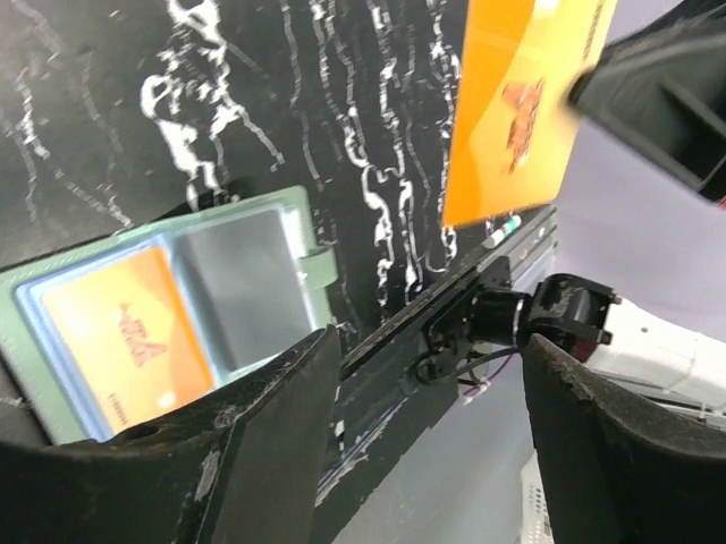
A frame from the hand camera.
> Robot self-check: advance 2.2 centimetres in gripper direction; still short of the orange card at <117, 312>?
yes
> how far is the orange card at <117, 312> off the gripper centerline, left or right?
Maybe 14.4 centimetres left.
